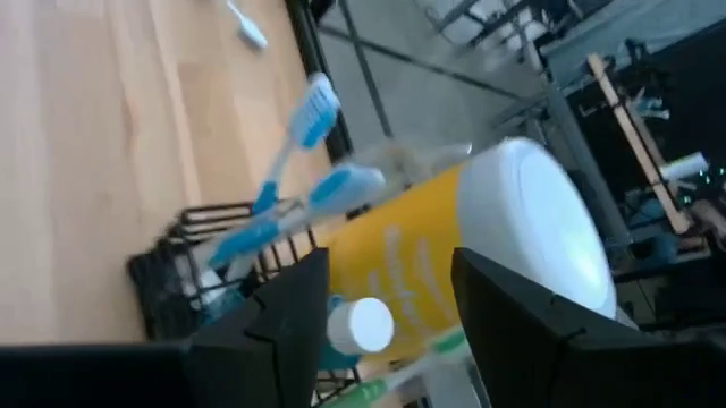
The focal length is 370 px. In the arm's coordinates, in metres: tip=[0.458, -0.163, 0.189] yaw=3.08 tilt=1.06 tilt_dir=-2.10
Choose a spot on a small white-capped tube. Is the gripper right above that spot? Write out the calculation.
Small white-capped tube: at (363, 324)
Going straight down, the gripper lands at: (187, 346)
Offset right in the image ~ 0.025 m
Offset up in the image ~ -0.006 m, after correcting for the viewing angle (in raw pixels, the point is above the landing spot)
Image right, in the arm's axes = (cos(yaw), sin(yaw)) = (cos(3.08), sin(3.08)) = (-0.998, 0.062)
Image up, in the arm's axes = (-sin(yaw), cos(yaw)) = (-0.062, -0.998)
Move = offset right * image right + offset up * image up = 0.025 * (-0.998, 0.062) + (-0.006) * (-0.062, -0.998) = (-0.025, 0.008) m
Goal = tip + move = (0.458, -0.163) + (-0.025, 0.008) = (0.433, -0.155) m
Distance to move = sqrt((-0.025)**2 + 0.008**2) = 0.026 m
Lined up (within 0.02 m)? 0.026 >= 0.02, so no
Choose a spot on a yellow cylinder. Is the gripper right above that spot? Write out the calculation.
Yellow cylinder: at (455, 237)
Going straight down, the gripper lands at: (187, 346)
Offset right in the image ~ 0.062 m
Offset up in the image ~ 0.034 m
Image right, in the arm's axes = (cos(yaw), sin(yaw)) = (cos(3.08), sin(3.08)) = (-0.998, 0.062)
Image up, in the arm's axes = (-sin(yaw), cos(yaw)) = (-0.062, -0.998)
Move = offset right * image right + offset up * image up = 0.062 * (-0.998, 0.062) + 0.034 * (-0.062, -0.998) = (-0.064, -0.030) m
Goal = tip + move = (0.458, -0.163) + (-0.064, -0.030) = (0.394, -0.193) m
Distance to move = sqrt((-0.064)**2 + (-0.030)**2) = 0.071 m
Lined up (within 0.02 m)? 0.071 >= 0.02, so no
